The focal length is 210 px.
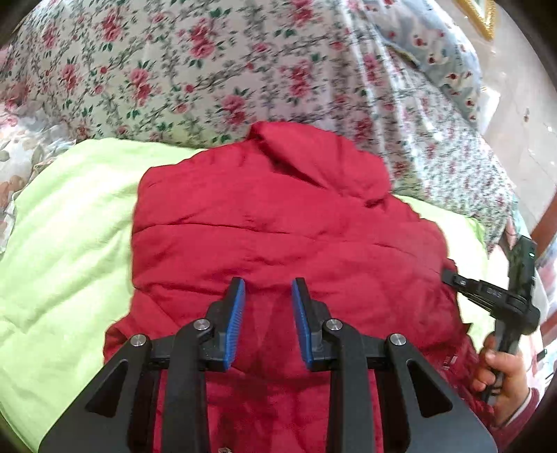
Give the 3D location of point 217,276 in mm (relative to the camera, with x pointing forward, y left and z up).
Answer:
(138, 34, -32)

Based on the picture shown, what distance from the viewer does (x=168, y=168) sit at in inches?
7.88

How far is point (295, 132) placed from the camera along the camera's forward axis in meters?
0.260

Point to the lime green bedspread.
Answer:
(66,227)

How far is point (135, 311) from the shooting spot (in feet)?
0.396

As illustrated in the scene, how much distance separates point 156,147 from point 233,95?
0.131m

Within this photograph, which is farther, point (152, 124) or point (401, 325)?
point (152, 124)

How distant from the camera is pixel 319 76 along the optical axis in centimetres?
24.4

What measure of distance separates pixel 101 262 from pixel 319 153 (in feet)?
0.952

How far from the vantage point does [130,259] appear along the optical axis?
191 mm

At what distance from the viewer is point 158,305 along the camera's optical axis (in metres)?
0.128

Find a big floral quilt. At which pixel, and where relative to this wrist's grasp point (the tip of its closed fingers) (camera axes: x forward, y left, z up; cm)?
(209, 70), offset (8.7, 7.8, 24.1)

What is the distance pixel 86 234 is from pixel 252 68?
0.285m

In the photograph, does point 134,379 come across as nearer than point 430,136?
Yes

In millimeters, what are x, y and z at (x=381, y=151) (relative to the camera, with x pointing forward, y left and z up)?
(348, -210, 145)

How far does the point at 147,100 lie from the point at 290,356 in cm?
33.5

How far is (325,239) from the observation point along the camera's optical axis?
0.171m

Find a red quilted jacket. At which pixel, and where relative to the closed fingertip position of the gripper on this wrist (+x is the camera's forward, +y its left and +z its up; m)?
(272,223), offset (0.035, -0.002, 0.039)

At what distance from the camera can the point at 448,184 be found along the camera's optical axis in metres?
0.461

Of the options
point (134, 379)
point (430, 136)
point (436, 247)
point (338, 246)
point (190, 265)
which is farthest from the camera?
point (430, 136)
